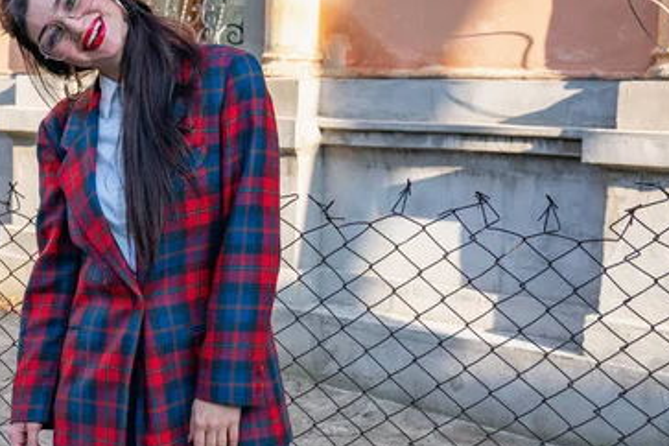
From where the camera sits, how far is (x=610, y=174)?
187 inches

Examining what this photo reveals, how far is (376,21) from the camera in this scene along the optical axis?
5.72m

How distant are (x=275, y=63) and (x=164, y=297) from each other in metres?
4.14

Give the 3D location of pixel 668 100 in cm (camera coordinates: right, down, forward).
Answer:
(147, -54, 458)

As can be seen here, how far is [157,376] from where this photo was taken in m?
1.78

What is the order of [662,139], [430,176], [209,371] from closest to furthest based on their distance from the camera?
1. [209,371]
2. [662,139]
3. [430,176]

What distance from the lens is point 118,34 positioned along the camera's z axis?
72.7 inches

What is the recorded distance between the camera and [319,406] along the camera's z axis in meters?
5.20

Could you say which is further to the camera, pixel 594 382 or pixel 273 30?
pixel 273 30

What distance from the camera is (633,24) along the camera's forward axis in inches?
194

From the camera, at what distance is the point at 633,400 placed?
4.63m

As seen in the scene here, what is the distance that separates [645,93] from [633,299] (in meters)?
0.94

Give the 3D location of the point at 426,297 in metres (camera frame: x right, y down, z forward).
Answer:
(0.49, 0.40, 5.47)

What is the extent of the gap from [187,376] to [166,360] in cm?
5

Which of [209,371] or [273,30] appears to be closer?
[209,371]

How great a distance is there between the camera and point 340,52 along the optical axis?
5.88 metres

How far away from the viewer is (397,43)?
565 centimetres

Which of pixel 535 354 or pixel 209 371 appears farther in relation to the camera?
pixel 535 354

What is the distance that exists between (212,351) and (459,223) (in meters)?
3.76

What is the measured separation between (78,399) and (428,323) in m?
3.69

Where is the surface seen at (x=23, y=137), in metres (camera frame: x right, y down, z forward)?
(-2.18, -0.60, 6.97)

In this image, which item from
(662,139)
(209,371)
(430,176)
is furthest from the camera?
(430,176)

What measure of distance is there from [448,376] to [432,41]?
179 centimetres
